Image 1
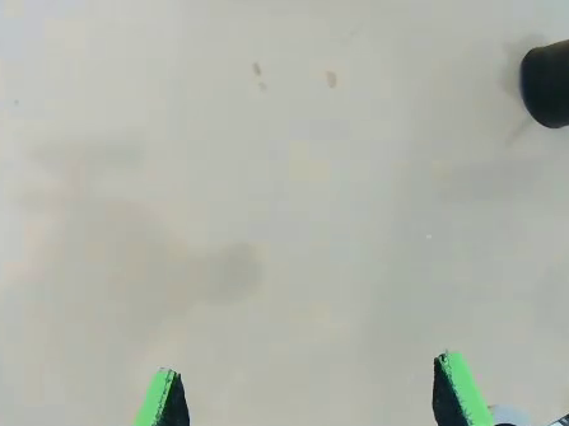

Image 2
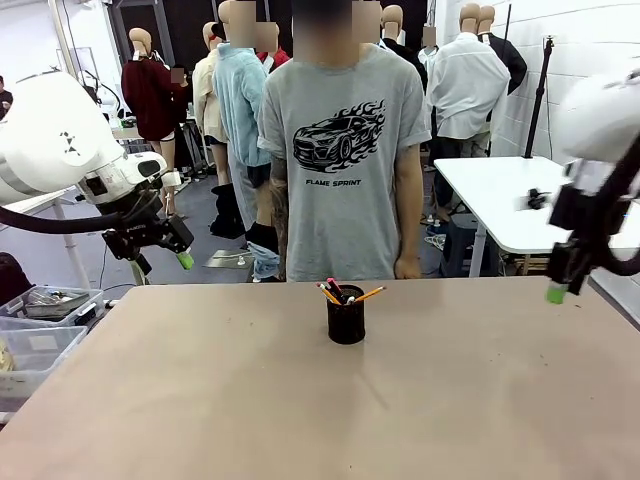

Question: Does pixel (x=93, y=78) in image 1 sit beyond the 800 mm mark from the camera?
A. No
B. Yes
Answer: A

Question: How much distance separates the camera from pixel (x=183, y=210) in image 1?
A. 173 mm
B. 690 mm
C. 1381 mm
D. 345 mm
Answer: D

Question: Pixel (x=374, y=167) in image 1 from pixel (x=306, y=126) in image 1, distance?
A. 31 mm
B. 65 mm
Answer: B

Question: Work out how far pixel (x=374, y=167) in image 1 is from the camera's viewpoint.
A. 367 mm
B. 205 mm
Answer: A

